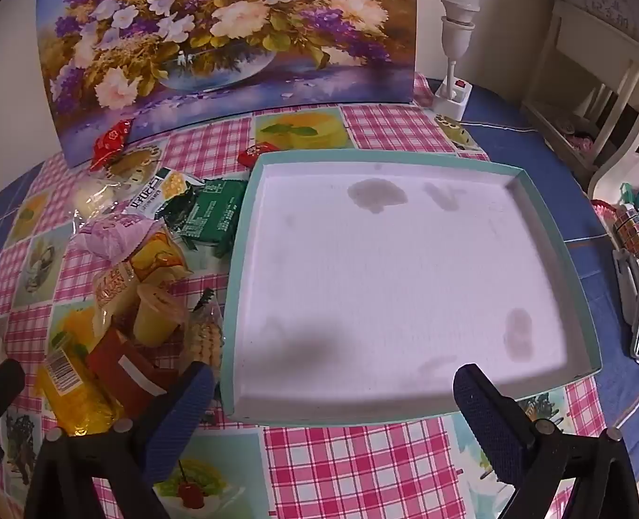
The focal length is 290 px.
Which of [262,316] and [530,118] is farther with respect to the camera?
[530,118]

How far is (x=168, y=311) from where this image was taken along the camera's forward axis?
0.183m

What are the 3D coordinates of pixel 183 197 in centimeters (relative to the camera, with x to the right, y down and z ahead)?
(-13.4, -6.3, 25.9)

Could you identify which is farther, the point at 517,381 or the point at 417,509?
the point at 517,381

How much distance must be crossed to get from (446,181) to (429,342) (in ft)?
0.591

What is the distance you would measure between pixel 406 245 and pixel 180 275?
0.617 ft

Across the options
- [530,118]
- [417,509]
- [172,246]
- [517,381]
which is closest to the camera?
[417,509]

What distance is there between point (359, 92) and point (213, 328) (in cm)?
37.1

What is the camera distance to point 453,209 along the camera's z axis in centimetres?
26.1

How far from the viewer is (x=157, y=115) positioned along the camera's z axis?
1.130 feet

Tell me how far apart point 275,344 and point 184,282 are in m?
0.099

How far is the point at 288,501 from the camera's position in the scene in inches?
5.34

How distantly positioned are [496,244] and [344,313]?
163 millimetres

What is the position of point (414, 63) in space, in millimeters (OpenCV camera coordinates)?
(135, -292, 336)

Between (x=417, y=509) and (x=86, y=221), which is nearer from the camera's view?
(x=417, y=509)

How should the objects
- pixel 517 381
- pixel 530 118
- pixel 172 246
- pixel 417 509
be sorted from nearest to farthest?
pixel 417 509 → pixel 517 381 → pixel 172 246 → pixel 530 118

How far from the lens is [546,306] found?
201mm

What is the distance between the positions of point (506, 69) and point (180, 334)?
70.5 cm

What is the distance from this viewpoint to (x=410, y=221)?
0.828 ft

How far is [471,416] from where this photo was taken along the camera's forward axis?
0.076 m

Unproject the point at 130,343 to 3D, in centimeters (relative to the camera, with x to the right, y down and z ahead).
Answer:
(-14.3, 6.0, 17.6)

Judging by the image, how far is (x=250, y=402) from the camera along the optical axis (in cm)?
17.4

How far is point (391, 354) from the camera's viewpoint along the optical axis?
0.621ft
